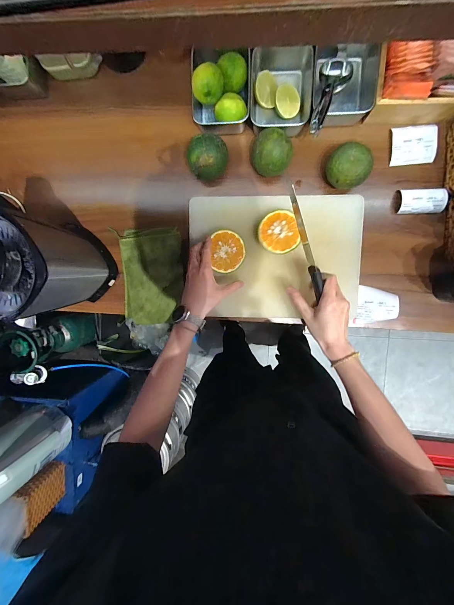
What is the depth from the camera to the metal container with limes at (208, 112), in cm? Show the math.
Edges: (220, 50), (220, 135)
True span across the view ≈ 15.6 cm
Apparent span = 135 - 50 = 85 px
Focal length ≈ 260 px
Depth = focal length · true span / apparent span = 260 · 15.6 / 85 = 47.7 cm
